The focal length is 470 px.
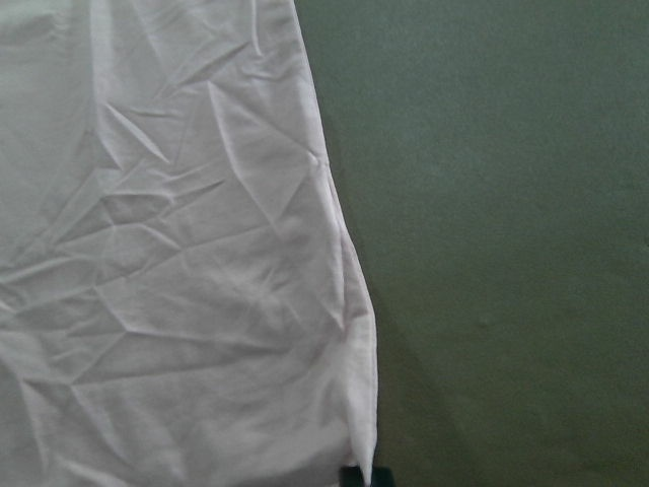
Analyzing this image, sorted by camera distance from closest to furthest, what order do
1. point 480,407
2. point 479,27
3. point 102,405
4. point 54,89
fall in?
point 480,407 < point 102,405 < point 479,27 < point 54,89

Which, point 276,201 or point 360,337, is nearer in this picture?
point 360,337

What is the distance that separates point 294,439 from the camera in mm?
174

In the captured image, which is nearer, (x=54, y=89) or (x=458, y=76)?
(x=458, y=76)

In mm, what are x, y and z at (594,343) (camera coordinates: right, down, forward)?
(95, 36, 165)

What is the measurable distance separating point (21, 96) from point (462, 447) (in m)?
0.279

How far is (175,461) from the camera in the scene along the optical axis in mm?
181

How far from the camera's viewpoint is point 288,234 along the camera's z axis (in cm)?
19.9

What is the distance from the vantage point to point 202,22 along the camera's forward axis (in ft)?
0.811

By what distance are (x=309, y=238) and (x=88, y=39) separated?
17.9 centimetres

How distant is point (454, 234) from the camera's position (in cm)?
18.7

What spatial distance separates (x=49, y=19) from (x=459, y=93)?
0.779 ft

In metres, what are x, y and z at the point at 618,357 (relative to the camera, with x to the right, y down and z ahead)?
(0.101, 0.040, 0.162)

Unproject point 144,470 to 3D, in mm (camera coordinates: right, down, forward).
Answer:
(-70, 89, 182)

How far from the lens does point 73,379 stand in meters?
0.199

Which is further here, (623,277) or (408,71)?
(408,71)

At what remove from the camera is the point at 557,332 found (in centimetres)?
16.8

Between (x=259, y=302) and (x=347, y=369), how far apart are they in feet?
0.149

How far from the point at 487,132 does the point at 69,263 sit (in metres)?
0.196

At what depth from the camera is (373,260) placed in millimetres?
190

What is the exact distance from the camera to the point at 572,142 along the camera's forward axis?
0.189 meters

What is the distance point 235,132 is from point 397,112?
0.075 meters

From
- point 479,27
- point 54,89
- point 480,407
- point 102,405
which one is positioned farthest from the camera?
point 54,89
